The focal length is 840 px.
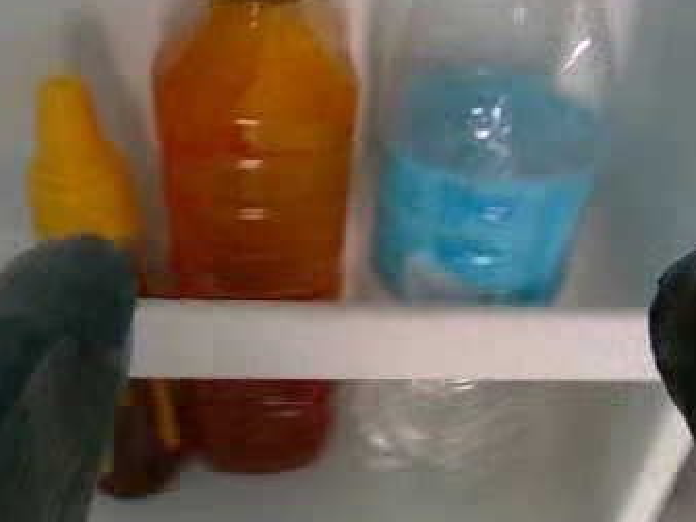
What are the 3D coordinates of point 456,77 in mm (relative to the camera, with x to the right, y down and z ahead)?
(30, -51, 233)

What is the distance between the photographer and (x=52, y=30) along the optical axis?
26.9 centimetres

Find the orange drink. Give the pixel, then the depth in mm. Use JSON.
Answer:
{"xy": [255, 156], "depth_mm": 252}

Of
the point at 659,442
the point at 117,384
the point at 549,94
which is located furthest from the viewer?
the point at 659,442

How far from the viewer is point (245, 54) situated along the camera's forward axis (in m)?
0.237

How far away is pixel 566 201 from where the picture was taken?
9.71 inches

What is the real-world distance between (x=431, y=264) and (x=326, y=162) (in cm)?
4.6

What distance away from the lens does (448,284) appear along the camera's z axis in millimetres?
270

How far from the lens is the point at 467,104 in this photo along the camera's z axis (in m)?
0.234

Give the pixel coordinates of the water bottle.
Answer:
(489,139)

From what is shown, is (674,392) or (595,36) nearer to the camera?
(674,392)

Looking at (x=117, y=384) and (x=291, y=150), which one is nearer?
(x=117, y=384)

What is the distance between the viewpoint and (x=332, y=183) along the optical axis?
10.66 inches

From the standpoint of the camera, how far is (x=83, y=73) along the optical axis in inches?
11.03

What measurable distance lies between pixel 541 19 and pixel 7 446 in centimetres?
19.0

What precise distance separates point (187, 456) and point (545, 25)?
0.236 m

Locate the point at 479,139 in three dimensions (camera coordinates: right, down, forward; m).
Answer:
(0.037, -0.034, 0.234)

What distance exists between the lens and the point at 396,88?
0.840 feet

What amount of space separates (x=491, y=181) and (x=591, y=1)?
0.185 ft
